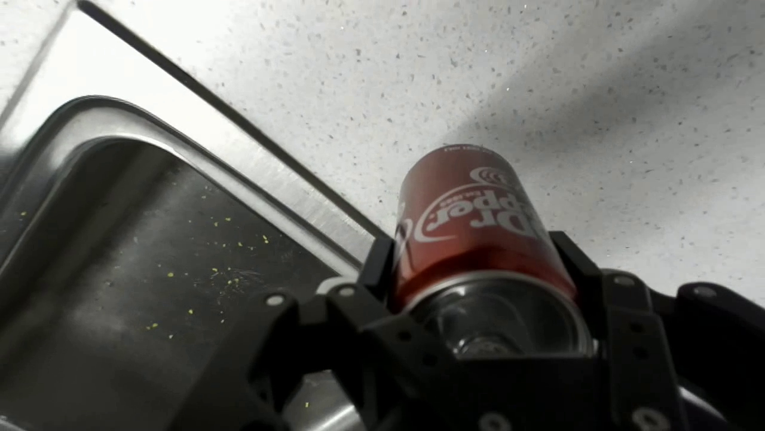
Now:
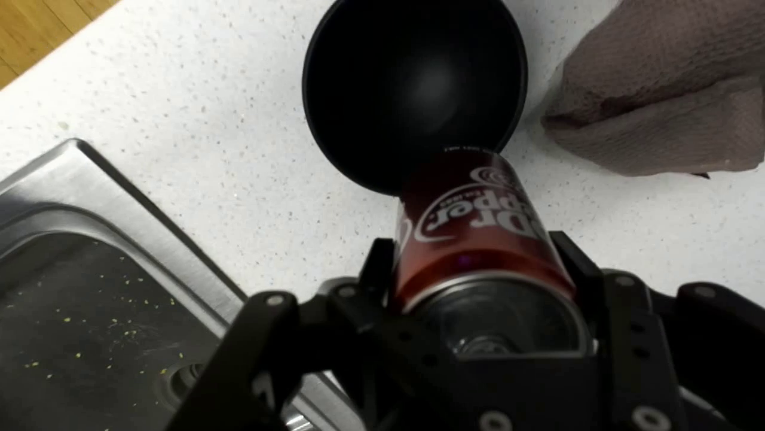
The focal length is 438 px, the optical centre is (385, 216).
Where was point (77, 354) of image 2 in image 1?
[190, 311]
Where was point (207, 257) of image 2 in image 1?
[277, 151]
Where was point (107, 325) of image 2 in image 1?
[209, 275]
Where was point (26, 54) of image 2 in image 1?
hidden
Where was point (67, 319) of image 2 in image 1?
[170, 274]
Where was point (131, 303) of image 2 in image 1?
[226, 248]
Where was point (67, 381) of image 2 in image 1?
[188, 340]
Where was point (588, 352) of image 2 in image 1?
on the gripper
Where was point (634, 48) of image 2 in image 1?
out of view
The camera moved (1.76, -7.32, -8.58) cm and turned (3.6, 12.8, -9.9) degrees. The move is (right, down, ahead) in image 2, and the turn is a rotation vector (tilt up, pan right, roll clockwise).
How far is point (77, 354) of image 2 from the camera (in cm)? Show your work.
Match in image 1: (190, 311)
Lens distortion: small
Corrected for the turn = (190, 311) rotated by (-3.6, -12.8, 9.9) degrees = (34, 306)
Disparity in y = 306 - 354 = -48 px
Pixels from centre = 306 - 216 = 90 px
Depth = (focal length * move down - pixels from centre * move ahead) / disparity = (438 * (-7.32) - 90 * (-8.58)) / (-48) = (-3206.16 - (-772.2)) / (-48) = -2433.96 / (-48) = 50.7 cm
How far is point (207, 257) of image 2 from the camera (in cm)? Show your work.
Match in image 1: (277, 151)
Lens distortion: small
Corrected for the turn = (277, 151) rotated by (-3.6, -12.8, 9.9) degrees = (179, 147)
Disparity in y = 147 - 257 = -110 px
Pixels from centre = 147 - 216 = -69 px
Depth = (focal length * move down - pixels from centre * move ahead) / disparity = (438 * (-7.32) - (-69) * (-8.58)) / (-110) = (-3206.16 - 592.02) / (-110) = -3798.18 / (-110) = 34.5 cm
